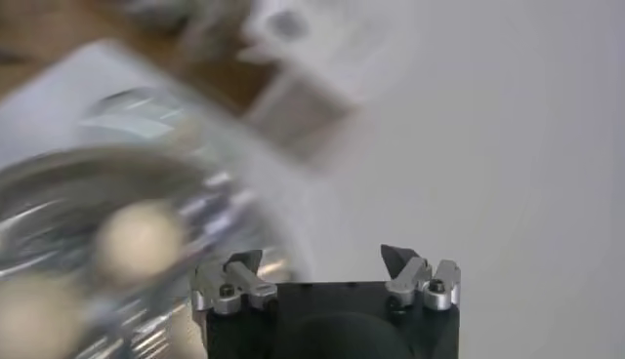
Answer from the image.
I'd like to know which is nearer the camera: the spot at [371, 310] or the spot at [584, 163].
The spot at [371, 310].
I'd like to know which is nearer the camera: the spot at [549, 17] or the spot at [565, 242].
The spot at [565, 242].
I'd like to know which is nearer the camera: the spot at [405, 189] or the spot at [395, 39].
The spot at [405, 189].
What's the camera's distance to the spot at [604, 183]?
408 millimetres.
